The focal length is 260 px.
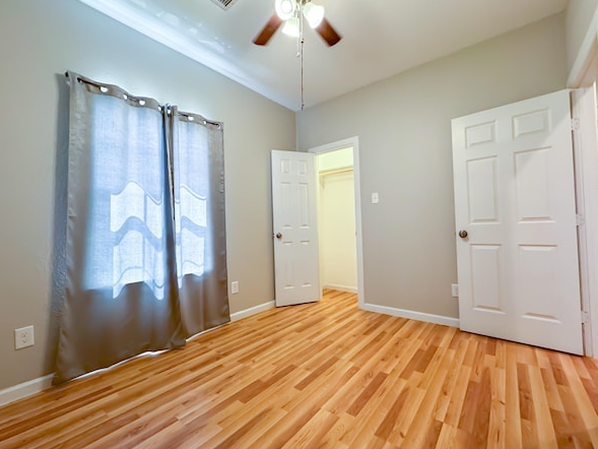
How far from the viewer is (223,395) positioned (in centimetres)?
158

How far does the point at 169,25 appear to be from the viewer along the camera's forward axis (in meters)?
2.17

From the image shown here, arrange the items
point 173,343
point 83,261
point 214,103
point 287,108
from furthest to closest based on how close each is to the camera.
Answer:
1. point 287,108
2. point 214,103
3. point 173,343
4. point 83,261

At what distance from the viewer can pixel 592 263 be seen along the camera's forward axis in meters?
1.79

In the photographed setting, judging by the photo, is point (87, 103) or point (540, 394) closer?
point (540, 394)

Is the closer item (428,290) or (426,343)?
(426,343)

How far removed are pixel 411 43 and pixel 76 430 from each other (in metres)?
3.57

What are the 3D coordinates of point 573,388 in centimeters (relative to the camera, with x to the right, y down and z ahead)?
(159, 95, 148)

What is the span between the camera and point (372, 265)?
9.81ft

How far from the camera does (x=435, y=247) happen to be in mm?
2550

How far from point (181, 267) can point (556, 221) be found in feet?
9.95

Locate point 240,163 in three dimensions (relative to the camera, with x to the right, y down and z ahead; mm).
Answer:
(-659, -693, 2930)

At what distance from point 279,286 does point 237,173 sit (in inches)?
57.6

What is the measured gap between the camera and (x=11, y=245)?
1.59 m

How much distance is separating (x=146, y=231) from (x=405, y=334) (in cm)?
238

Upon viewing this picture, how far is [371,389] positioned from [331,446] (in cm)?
49

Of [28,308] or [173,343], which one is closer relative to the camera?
[28,308]

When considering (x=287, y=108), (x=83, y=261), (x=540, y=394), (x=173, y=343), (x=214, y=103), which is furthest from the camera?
(x=287, y=108)

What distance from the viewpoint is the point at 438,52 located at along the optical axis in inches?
95.5

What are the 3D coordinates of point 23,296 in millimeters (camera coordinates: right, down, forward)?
(-1684, 438, 1632)

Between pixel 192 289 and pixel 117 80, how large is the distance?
5.91 ft

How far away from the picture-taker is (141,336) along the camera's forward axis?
2073mm

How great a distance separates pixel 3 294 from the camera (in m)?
1.57
